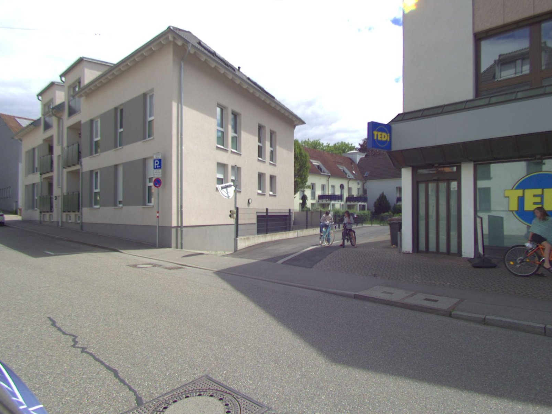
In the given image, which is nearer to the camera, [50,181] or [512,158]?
[512,158]

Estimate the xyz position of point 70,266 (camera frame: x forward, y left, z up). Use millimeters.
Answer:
(9642, 5689, -1598)

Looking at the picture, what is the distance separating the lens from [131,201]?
1641cm

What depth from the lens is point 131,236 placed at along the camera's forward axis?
16.3 m

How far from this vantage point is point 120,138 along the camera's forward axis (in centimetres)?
1808

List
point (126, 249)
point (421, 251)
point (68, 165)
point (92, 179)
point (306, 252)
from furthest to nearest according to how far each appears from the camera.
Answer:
point (68, 165), point (92, 179), point (126, 249), point (306, 252), point (421, 251)

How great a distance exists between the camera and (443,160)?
904 cm

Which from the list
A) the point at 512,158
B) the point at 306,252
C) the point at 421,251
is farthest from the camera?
the point at 306,252

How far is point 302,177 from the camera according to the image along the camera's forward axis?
38.1 metres

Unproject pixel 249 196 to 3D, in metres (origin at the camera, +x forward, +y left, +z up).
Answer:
(19.66, 1.52, 0.61)

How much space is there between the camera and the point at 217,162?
16971 mm

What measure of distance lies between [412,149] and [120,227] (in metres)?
14.2

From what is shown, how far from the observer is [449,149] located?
8.71 metres

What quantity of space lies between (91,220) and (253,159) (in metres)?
9.84

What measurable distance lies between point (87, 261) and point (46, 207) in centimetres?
1871

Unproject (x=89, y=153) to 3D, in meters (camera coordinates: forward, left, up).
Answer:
(20.20, 10.87, 3.06)

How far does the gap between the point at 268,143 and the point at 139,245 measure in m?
10.6

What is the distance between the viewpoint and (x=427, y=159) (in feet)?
30.2

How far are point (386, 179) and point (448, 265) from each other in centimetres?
4890

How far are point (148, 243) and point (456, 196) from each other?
12.1 meters

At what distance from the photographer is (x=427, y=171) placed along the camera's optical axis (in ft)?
37.3

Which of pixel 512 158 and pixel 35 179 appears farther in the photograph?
pixel 35 179

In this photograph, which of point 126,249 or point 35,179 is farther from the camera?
point 35,179
